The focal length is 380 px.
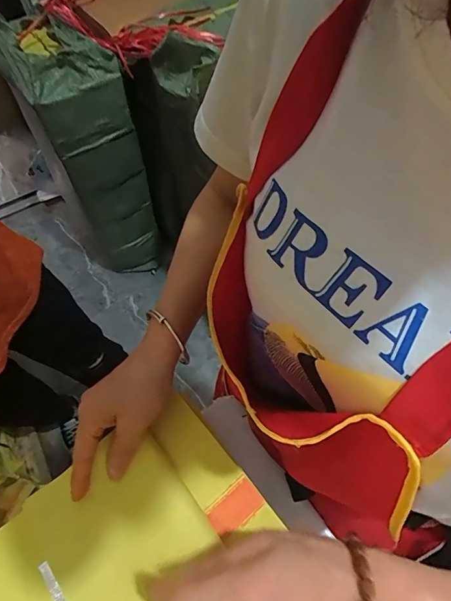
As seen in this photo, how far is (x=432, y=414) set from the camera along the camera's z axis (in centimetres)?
16.2

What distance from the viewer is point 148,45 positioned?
1.062 meters

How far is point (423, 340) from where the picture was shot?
0.165 meters

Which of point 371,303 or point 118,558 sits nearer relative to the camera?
point 371,303

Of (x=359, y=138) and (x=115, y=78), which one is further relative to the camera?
(x=115, y=78)

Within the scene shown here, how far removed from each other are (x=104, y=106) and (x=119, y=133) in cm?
8.8

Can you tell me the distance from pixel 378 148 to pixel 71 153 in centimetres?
111.1

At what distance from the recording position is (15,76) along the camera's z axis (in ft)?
3.525

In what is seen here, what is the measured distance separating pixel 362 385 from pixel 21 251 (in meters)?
0.717

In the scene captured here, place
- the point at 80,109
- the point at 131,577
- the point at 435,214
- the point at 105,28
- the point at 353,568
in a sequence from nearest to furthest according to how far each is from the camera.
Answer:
the point at 435,214
the point at 353,568
the point at 131,577
the point at 80,109
the point at 105,28

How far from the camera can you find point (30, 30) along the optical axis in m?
1.118

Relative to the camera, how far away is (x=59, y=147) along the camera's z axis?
3.463 ft

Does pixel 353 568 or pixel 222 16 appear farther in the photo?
pixel 222 16

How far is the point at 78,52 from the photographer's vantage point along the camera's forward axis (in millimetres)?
965

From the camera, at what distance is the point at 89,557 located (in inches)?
11.64

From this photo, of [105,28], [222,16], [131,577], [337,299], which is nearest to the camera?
[337,299]

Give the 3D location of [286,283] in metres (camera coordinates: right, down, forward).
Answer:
(0.032, -0.009, 0.201)

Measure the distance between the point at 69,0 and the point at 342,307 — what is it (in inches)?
66.01

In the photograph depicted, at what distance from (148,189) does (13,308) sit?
880mm

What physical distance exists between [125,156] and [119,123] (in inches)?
5.07

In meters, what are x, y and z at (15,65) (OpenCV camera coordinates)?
(-0.578, -0.648, 1.029)

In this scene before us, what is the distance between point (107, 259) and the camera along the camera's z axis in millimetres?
1596

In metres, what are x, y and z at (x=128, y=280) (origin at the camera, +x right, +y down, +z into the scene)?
(-0.438, -0.092, 1.724)
